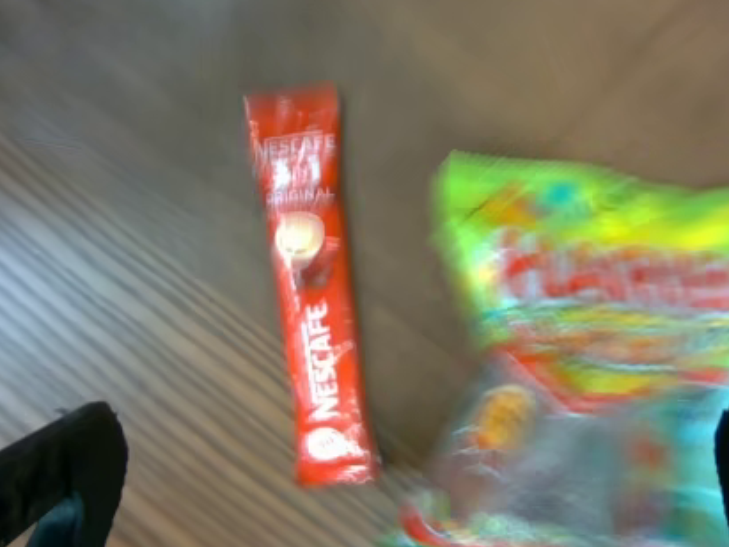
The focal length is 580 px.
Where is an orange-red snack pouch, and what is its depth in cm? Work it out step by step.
Position in the image: (293, 116)
Endpoints: (290, 91), (344, 481)
Span in pixels = √((344 - 290)² + (481 - 91)²) = 394 px
Real span ≈ 15.6 cm
Depth = focal length · real span / span in pixels = 580 · 15.6 / 394 = 23.0 cm
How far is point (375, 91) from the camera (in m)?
0.221
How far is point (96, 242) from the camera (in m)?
0.227
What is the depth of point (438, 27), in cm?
21.9
